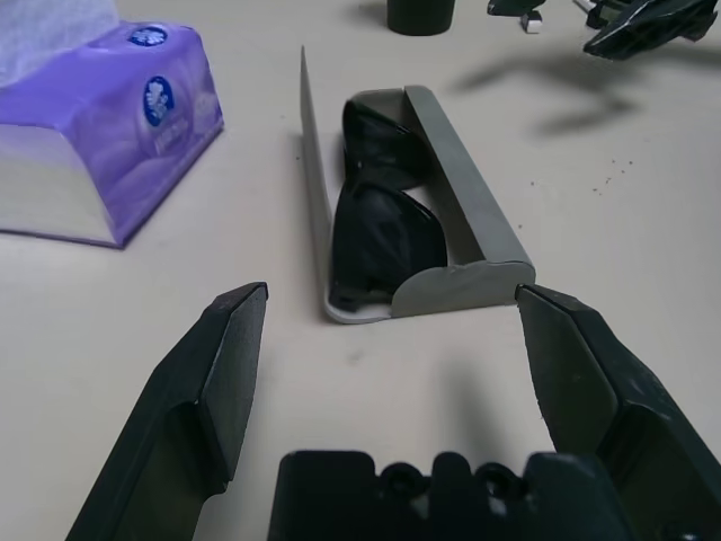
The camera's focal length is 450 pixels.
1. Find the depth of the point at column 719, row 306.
17.6 cm.
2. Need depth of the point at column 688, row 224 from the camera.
The camera is 21.0 cm from the point at column 688, row 224.
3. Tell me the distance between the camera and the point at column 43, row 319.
I'd say 18.1 cm.
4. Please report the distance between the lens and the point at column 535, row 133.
About 27.5 cm.
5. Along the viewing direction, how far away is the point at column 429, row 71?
The camera is 34.4 cm from the point at column 429, row 71.
